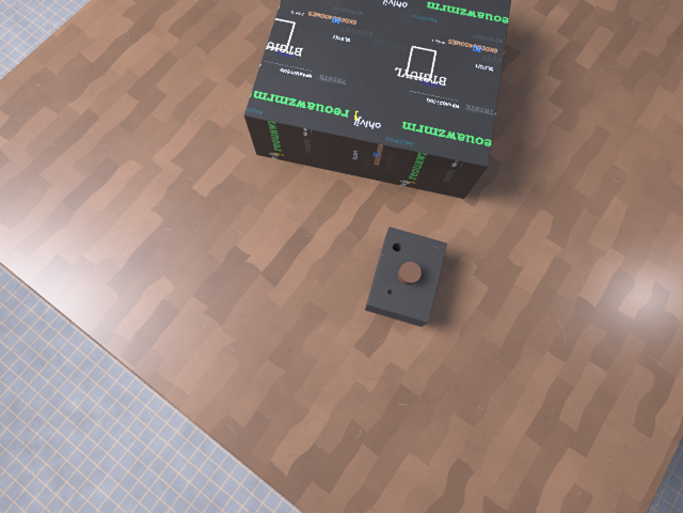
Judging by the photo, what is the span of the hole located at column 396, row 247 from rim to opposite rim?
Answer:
0.9 cm.
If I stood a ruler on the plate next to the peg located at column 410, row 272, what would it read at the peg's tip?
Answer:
1.0 cm.
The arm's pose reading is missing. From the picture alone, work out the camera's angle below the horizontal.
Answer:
74°.
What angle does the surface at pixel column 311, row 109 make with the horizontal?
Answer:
0°.
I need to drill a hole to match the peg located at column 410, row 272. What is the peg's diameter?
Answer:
2.1 cm.
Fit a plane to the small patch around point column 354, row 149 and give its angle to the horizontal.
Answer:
90°.
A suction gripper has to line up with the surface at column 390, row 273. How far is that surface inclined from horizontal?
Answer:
0°.
